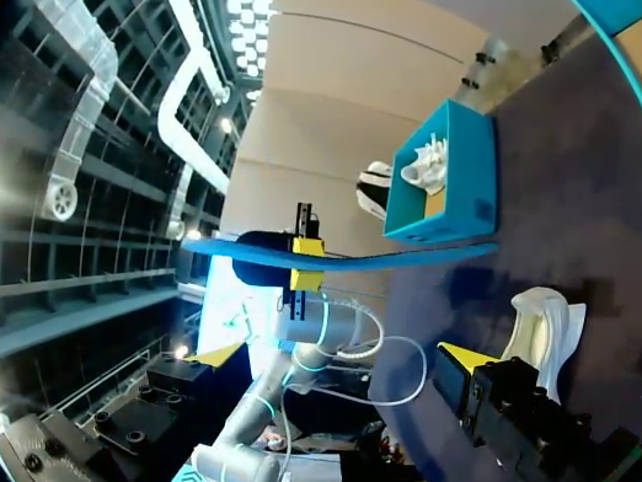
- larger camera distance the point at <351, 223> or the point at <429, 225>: point at <351, 223>
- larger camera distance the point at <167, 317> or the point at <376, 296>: point at <167, 317>
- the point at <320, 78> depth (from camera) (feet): 7
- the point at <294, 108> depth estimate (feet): 7
